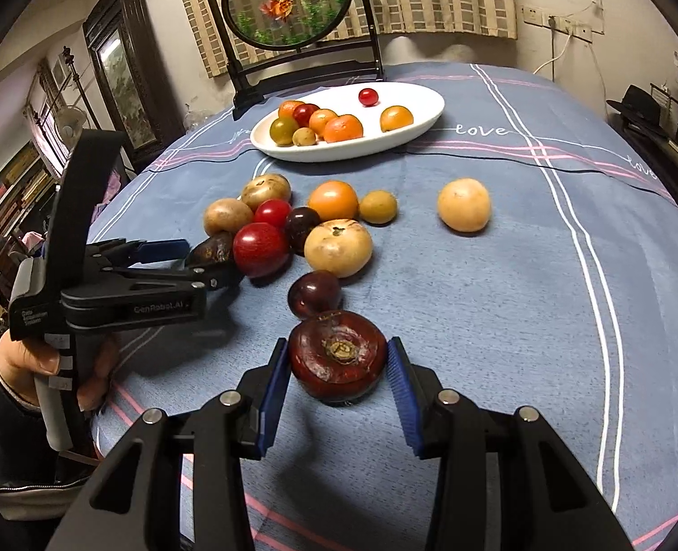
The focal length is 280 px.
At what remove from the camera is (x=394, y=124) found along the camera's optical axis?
0.839 feet

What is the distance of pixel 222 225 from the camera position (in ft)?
0.654

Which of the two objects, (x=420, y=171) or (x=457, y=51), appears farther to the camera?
(x=457, y=51)

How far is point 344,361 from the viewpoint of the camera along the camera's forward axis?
0.108 meters

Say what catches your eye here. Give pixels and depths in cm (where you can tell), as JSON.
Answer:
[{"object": "white oval plate", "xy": [344, 154], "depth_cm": 24.8}, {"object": "black stand", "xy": [286, 13]}, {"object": "flat dark red fruit", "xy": [338, 357], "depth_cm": 10.8}]

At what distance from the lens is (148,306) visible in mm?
108

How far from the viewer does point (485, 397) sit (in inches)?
4.28

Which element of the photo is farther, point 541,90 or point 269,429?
point 541,90

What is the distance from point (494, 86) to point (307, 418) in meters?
0.563

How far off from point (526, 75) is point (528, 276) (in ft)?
2.045

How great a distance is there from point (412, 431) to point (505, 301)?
107 millimetres

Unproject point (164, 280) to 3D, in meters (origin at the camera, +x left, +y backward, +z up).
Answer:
(0.088, -0.120, -0.003)

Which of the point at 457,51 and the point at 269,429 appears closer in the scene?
the point at 269,429

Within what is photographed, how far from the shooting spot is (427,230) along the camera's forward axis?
186mm

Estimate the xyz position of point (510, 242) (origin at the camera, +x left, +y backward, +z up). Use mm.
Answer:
(-118, -163, 23)

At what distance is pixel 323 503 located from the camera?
0.089m

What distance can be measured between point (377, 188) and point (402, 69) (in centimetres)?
54.1

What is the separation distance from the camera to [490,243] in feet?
0.547
